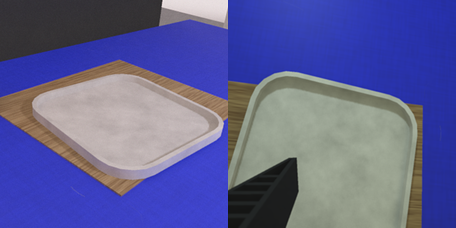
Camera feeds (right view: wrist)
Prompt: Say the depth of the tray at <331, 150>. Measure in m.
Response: Roughly 0.396 m.

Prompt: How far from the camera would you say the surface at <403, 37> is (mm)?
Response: Roughly 465 mm.

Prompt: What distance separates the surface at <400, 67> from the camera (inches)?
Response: Roughly 17.7 in.

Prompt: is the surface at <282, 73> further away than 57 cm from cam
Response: No.

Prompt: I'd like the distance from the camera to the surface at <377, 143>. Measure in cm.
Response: Roughly 40.8 cm.

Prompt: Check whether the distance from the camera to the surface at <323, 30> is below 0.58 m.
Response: Yes.

